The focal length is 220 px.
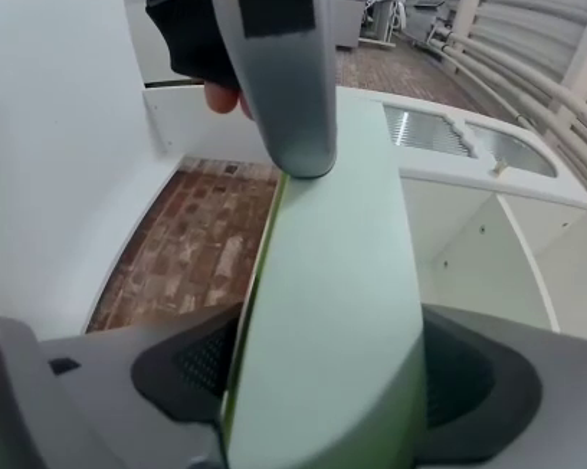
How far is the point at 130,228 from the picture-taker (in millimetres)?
513

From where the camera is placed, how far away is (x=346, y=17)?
58.78 inches

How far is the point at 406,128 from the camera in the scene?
0.331 m

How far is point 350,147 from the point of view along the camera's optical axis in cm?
11.1

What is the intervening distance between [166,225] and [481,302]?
0.774 metres

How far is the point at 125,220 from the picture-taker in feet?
1.714

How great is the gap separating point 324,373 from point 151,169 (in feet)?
2.553

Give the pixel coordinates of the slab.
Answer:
(325, 308)

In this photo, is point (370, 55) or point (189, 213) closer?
point (189, 213)

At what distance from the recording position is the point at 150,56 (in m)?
0.924

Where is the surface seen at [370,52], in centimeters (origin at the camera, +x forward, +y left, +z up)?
(183.4, -82.7, 204.4)

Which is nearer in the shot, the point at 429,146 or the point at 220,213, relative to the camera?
the point at 429,146

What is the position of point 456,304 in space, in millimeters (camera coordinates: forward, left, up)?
(333, -294, -140)

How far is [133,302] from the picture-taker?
19.43 inches

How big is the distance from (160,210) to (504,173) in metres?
0.867

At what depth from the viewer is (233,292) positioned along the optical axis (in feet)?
1.678

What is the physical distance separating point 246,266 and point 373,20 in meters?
3.367

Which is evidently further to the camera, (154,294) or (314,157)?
(154,294)
